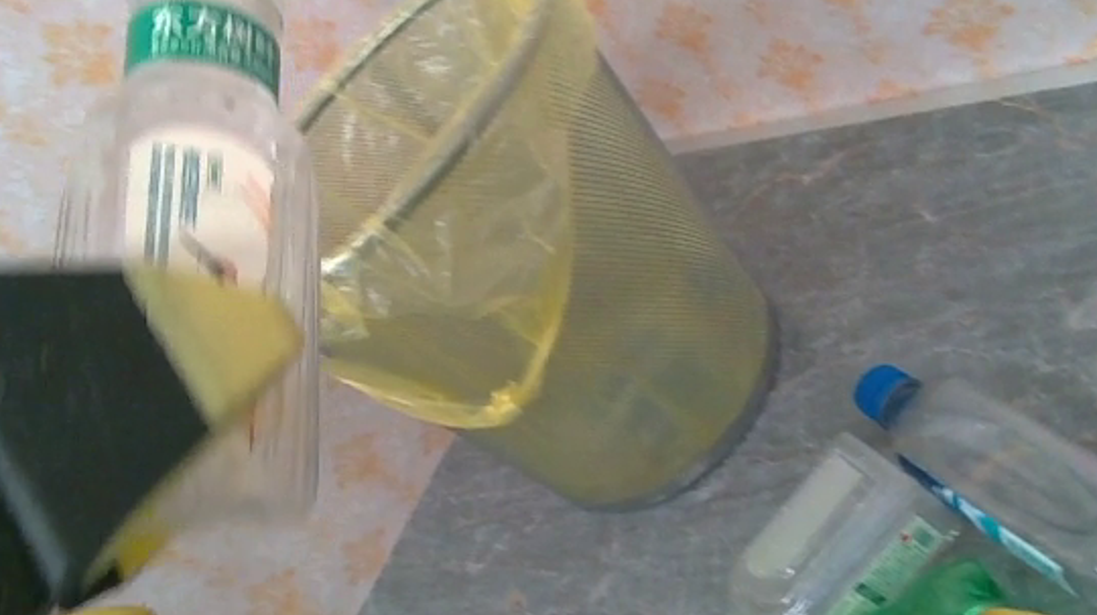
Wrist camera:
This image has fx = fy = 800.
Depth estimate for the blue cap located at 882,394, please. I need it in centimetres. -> about 42 centimetres
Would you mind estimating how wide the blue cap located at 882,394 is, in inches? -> about 1 inch
